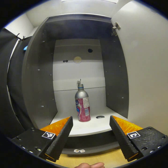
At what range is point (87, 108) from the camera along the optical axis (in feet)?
1.022

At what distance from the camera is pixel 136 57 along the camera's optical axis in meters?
0.178

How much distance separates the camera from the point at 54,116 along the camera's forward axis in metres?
0.372

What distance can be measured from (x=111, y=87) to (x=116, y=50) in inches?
8.81

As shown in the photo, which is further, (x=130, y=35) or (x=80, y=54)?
(x=80, y=54)

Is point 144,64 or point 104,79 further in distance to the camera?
point 104,79

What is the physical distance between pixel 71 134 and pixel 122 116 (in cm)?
23.7

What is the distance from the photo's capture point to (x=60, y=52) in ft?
1.511

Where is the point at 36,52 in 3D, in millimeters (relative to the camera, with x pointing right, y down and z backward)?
(-193, -137, -229)

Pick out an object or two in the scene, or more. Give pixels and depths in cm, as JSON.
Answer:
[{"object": "white shelf", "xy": [89, 126], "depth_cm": 24.7}, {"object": "open cabinet", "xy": [37, 88], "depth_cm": 24.8}]

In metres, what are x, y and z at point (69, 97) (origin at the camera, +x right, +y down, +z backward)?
(-0.094, 0.097, -0.453)

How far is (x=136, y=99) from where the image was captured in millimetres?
195

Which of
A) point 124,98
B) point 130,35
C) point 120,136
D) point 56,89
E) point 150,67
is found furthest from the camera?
point 56,89

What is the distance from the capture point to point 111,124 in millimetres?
119

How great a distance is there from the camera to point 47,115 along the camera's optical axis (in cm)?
28.2

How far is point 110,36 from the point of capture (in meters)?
0.320

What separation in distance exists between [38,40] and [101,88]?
47.4cm

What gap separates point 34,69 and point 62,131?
25.0 cm
